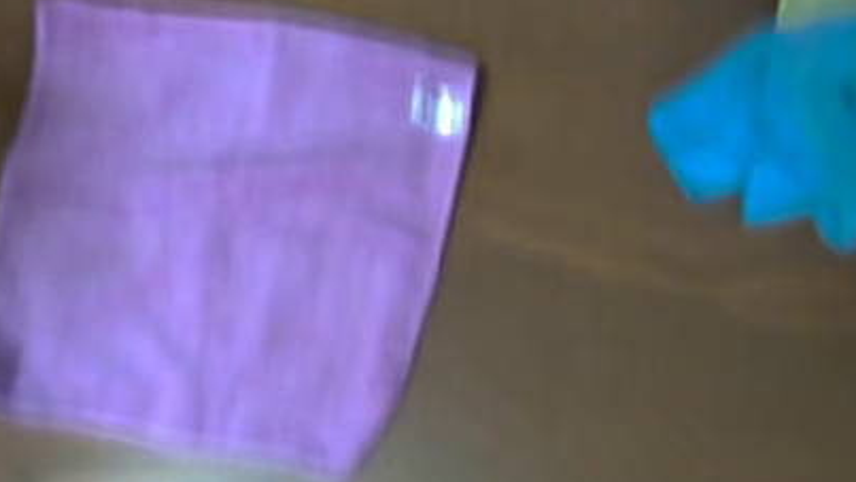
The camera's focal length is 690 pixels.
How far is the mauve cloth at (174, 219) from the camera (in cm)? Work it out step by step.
Real size: about 30.7 cm
Edges: (2, 180), (433, 278)
Apparent size = sqrt((433 - 2)^2 + (278 - 180)^2) = 442 px
Depth = focal length * real size / apparent size = 690 * 30.7 / 442 = 47.9 cm
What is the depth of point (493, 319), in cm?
42.9
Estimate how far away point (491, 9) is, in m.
0.453
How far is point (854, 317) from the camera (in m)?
0.409
